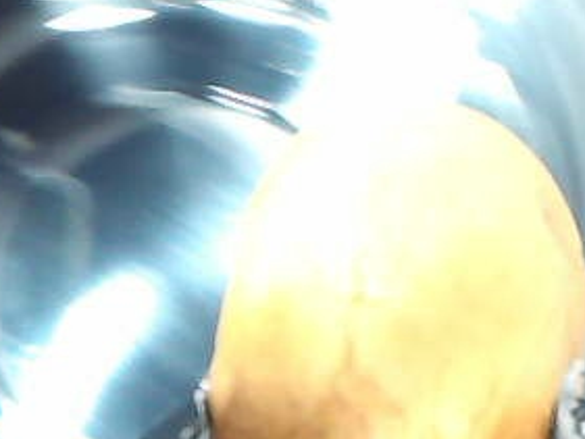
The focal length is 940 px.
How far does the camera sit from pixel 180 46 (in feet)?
1.025

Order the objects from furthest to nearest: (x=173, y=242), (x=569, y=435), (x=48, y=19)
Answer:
(x=173, y=242)
(x=48, y=19)
(x=569, y=435)

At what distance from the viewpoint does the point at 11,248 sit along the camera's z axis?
31.7cm

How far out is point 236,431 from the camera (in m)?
0.125

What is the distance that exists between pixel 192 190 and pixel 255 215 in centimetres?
19.4

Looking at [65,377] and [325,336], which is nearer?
[325,336]

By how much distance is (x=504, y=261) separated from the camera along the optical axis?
0.398 ft

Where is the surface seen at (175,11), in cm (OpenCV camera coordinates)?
(-3.7, -6.6, 30.5)

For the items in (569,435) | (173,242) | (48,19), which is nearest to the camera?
(569,435)

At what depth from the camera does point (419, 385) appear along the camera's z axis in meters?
0.118

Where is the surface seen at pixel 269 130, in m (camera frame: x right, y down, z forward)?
(-0.008, -0.031, 0.325)

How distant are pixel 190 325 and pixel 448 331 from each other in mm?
204

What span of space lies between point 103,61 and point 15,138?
0.123ft

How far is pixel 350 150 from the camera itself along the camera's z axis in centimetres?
12.9

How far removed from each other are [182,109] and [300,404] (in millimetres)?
218

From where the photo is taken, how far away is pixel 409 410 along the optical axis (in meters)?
0.118

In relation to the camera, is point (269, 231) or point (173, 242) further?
point (173, 242)

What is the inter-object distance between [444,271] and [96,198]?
22.0cm

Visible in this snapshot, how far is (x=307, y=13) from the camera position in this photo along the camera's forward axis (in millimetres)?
304

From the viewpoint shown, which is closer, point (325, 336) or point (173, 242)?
point (325, 336)

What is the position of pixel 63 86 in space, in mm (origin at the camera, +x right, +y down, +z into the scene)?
(-73, -43, 312)

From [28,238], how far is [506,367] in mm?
230

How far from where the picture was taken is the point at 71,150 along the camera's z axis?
32.2 centimetres
